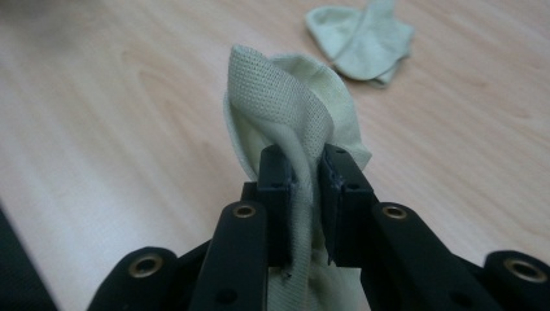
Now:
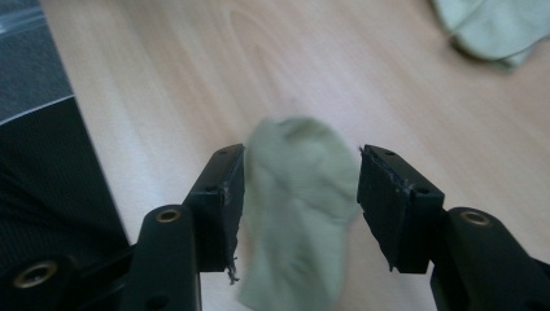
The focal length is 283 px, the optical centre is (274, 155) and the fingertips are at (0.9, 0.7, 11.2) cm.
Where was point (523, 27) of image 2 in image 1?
[385, 51]
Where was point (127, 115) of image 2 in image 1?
[47, 189]
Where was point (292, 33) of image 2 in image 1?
[197, 83]
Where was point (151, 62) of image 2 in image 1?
[65, 133]
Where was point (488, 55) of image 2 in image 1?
[363, 76]
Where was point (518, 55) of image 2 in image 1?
[386, 73]
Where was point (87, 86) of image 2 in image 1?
[1, 167]
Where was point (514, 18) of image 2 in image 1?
[379, 44]
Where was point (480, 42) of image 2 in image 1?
[355, 67]
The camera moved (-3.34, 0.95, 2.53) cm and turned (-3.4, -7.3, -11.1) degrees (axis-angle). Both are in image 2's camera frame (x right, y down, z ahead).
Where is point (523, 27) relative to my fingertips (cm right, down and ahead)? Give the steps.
Match in image 1: (385, 51)
Lens distortion: small
Without the rotation = (385, 51) rotated by (3.4, 7.3, 11.1) degrees = (454, 53)
Shift in x = 454 − 523 = -69 px
Pixels from centre = 454 − 274 = 180 px
Depth = (focal length × move right − pixels from centre × move ahead) ÷ shift = (283 × (-3.34) − 180 × 2.53) ÷ (-69) = (-945.22 − 455.4) ÷ (-69) = -1400.62 ÷ (-69) = 20.3 cm
Right of the camera = (x − centre x) × depth ÷ focal length = (523 − 274) × 20.3 ÷ 283 = 17.9 cm
Down from the camera = (y − centre y) × depth ÷ focal length = (27 − 155) × 20.3 ÷ 283 = -9.2 cm
Offset = (right, down, depth) − fingertips = (17.9, -9.2, 20.3) − (0.9, 0.7, 11.2) = (17.0, -9.9, 9.1) cm
Would the fingertips close on that exact spot? no
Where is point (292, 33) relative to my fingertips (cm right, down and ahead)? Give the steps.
Match in image 1: (197, 83)
Lens distortion: small
Without the rotation = (197, 83) rotated by (3.4, 7.3, 11.1) degrees = (250, 57)
Shift in x = 250 − 292 = -42 px
Pixels from centre = 250 − 274 = -24 px
Depth = (focal length × move right − pixels from centre × move ahead) ÷ shift = (283 × (-3.34) − (-24) × 2.53) ÷ (-42) = (-945.22 − (-60.72)) ÷ (-42) = -884.5 ÷ (-42) = 21.1 cm
Right of the camera = (x − centre x) × depth ÷ focal length = (292 − 274) × 21.1 ÷ 283 = 1.3 cm
Down from the camera = (y − centre y) × depth ÷ focal length = (33 − 155) × 21.1 ÷ 283 = -9.1 cm
Offset = (right, down, depth) − fingertips = (1.3, -9.1, 21.1) − (0.9, 0.7, 11.2) = (0.4, -9.8, 9.9) cm
Would the fingertips close on that exact spot? no
